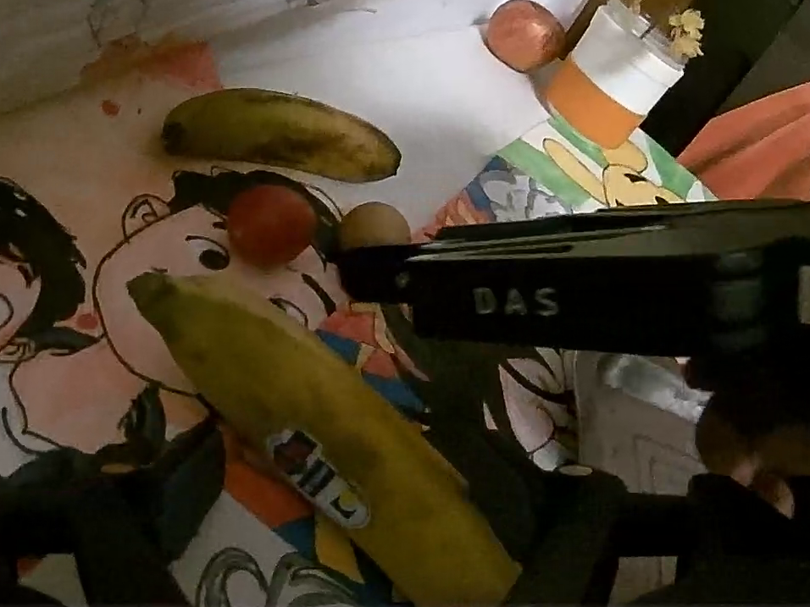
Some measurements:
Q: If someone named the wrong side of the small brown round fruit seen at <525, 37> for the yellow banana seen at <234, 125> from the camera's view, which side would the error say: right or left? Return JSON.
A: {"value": "right"}
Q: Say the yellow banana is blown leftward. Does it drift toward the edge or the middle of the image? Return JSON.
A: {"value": "the edge"}
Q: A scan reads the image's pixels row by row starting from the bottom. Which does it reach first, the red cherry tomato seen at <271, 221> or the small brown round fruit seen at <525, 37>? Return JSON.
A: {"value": "the red cherry tomato"}
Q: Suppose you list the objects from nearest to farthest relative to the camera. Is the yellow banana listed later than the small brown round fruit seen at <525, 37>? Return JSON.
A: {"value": "no"}
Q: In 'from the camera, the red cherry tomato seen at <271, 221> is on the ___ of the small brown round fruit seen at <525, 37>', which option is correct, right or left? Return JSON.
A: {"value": "left"}
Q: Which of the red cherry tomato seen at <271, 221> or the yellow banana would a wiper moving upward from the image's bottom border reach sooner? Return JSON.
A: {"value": "the red cherry tomato"}
